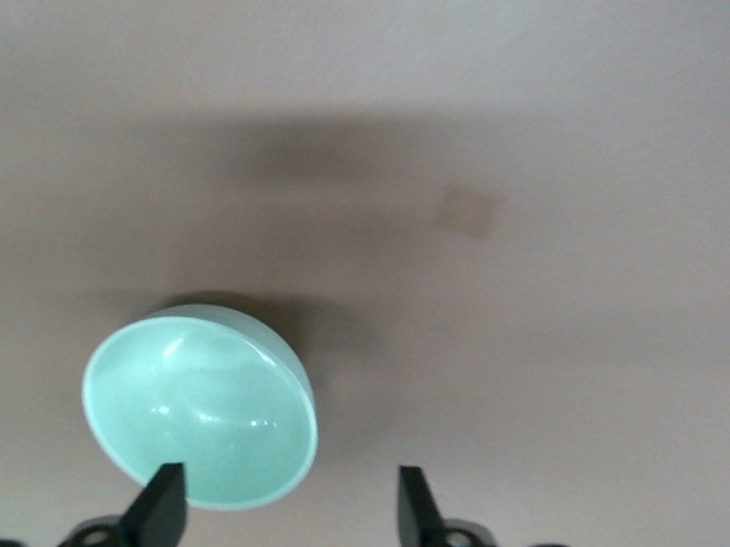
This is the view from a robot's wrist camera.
Operator: Left or right of the gripper: the green bowl at pixel (199, 404)?
[1] left [2] right
Robot: 1
Operator: What's the depth of the green bowl at pixel (199, 404) in this frame?
[1] 62 centimetres [2] 127 centimetres [3] 30 centimetres
Robot: 3
